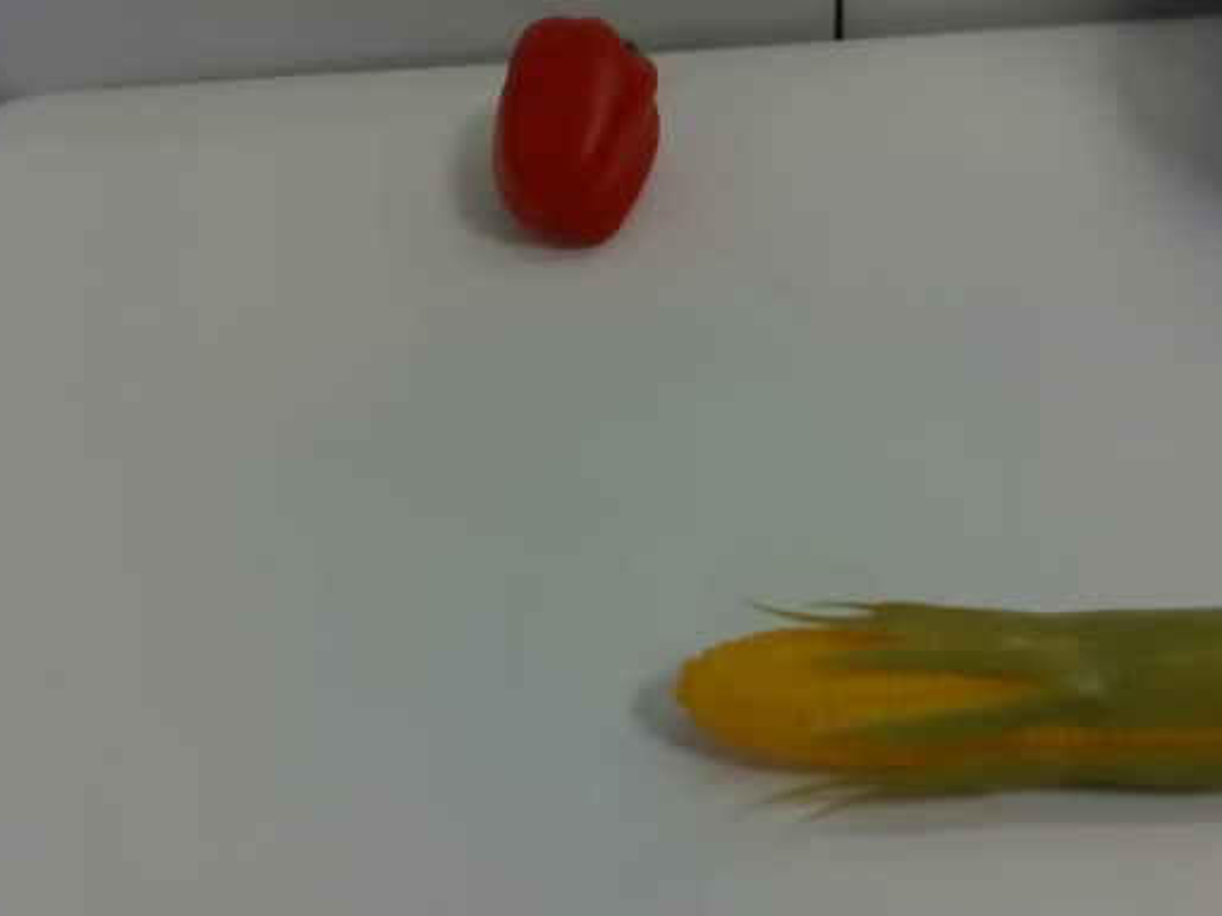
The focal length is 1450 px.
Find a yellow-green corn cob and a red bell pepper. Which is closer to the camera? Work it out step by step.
Yellow-green corn cob: pixel (900, 699), depth ~ 32.4 cm
Red bell pepper: pixel (575, 142), depth ~ 45.9 cm
Comparison: 32.4 < 45.9
Closer: yellow-green corn cob
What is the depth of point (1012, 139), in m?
0.508
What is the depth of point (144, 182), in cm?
52.4
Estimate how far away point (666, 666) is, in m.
0.371
